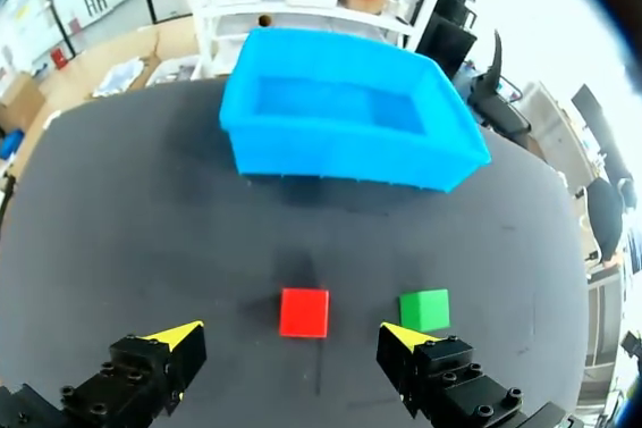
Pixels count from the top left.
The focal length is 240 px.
- Can you estimate how far the red cube at (304, 312) is from the green cube at (424, 310)?
1: 24 inches
2: 7 inches
3: 13 inches
4: 4 inches
- 4
- Quick one: is the red cube at (304, 312) under 2 inches wide?
1: No
2: Yes
- 2
- From this vantage point, how far off is the red cube at (304, 312)?
1: 3 inches
2: 6 inches
3: 11 inches
4: 22 inches
- 2
